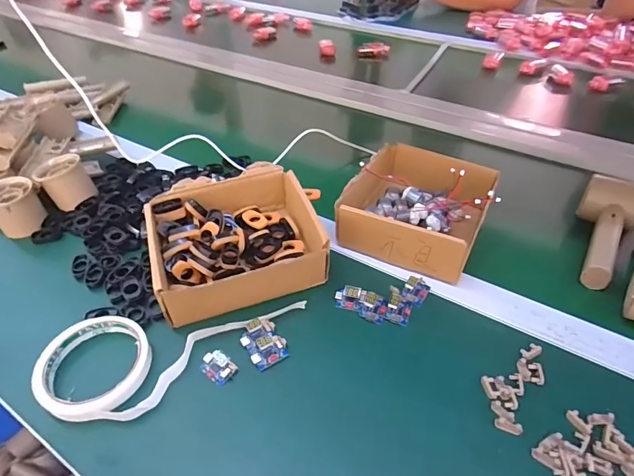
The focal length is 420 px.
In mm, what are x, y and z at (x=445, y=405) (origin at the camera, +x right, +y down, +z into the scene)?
(105, 136, 342)

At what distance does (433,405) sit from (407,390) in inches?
0.94

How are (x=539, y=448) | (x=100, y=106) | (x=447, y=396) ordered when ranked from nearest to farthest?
(x=539, y=448) < (x=447, y=396) < (x=100, y=106)

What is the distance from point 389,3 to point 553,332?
95.9 centimetres

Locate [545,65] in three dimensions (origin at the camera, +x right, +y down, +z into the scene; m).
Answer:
(0.451, -0.339, 0.828)

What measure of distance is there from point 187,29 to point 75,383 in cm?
99.5

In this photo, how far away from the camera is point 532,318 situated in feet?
1.323

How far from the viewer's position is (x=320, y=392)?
1.190 feet

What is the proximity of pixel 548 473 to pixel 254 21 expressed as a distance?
111.5 centimetres

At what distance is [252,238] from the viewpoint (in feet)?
1.523

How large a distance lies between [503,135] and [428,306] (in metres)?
0.908

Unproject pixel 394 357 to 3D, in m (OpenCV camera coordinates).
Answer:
(0.070, 0.107, 0.379)

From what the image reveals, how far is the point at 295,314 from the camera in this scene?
409mm

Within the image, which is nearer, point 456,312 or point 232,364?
point 232,364

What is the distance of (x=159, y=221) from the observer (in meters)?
0.456

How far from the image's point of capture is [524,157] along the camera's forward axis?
45.84 inches

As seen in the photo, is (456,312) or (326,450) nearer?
(326,450)

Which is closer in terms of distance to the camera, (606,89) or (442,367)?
(442,367)

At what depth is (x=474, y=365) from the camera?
36.4 centimetres

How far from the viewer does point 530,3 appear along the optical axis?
111.3 cm

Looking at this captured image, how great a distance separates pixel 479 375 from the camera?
0.356 m

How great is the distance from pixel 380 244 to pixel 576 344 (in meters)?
0.201

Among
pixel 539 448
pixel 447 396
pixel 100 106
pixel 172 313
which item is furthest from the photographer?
pixel 100 106
